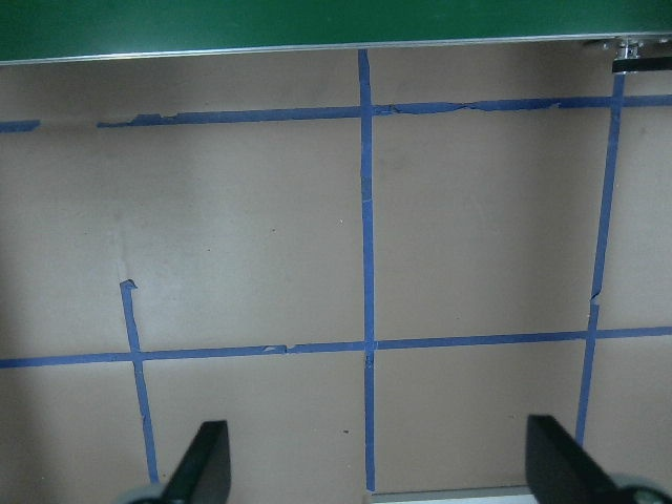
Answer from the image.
Input: please estimate depth for the spot at (x=81, y=148)
Use centimeters. No need to be exact. Don't use digits.
Output: forty-six centimetres
Input: How far away does the spot at (x=264, y=303) sit from the point where this was shot in centimeters? No need to be exact. Don't use digits.
Output: fifty centimetres
Input: Distance of the spot at (x=58, y=151) from the lens in centimeters? No need to be exact. Don't use digits.
Output: forty-six centimetres
Input: Tell me how far it is between the spot at (x=447, y=453) and the spot at (x=119, y=457). Use centimeters. No need to be exact. Don't use digits.
Output: thirty-seven centimetres
